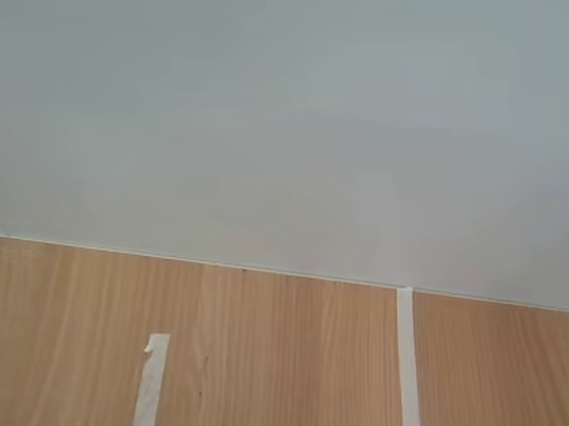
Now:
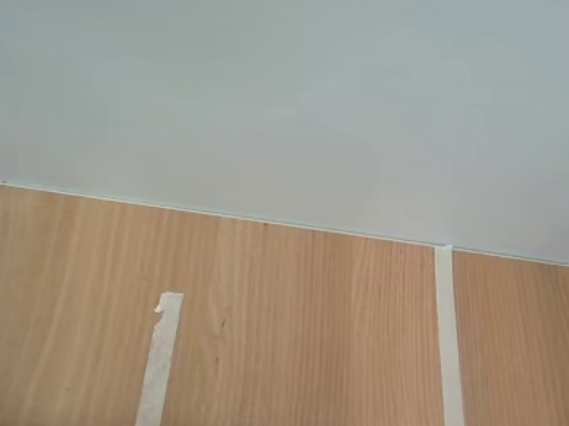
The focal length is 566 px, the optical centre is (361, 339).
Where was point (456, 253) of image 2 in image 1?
[416, 294]
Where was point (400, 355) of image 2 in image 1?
[365, 387]
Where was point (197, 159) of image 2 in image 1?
[183, 216]
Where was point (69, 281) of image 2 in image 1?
[67, 324]
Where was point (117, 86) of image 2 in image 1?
[113, 158]
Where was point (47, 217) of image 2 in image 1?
[47, 266]
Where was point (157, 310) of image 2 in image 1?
[147, 349]
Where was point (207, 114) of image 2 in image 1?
[192, 180]
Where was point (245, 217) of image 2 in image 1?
[225, 264]
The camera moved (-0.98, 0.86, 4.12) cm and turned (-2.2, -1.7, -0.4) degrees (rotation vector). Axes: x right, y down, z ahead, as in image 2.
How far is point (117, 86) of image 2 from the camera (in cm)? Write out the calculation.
In image 1: (113, 158)
Lens distortion: small
Without the rotation = (113, 158) rotated by (2.2, 1.7, 0.4) degrees = (131, 134)
Disparity in y = 134 - 86 = 48 px
Pixels from centre = 134 - 339 = -205 px
Depth = (focal length * move down - pixels from centre * move ahead) / disparity = (566 * 0.86 - (-205) * 4.12) / 48 = (486.76 - (-844.6)) / 48 = 1331.36 / 48 = 27.7 cm
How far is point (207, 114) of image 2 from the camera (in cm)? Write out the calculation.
In image 1: (192, 180)
Lens distortion: small
Without the rotation = (192, 180) rotated by (2.2, 1.7, 0.4) degrees = (209, 157)
Disparity in y = 157 - 114 = 43 px
Pixels from centre = 157 - 339 = -182 px
Depth = (focal length * move down - pixels from centre * move ahead) / disparity = (566 * 0.86 - (-182) * 4.12) / 43 = (486.76 - (-749.84)) / 43 = 1236.6 / 43 = 28.8 cm
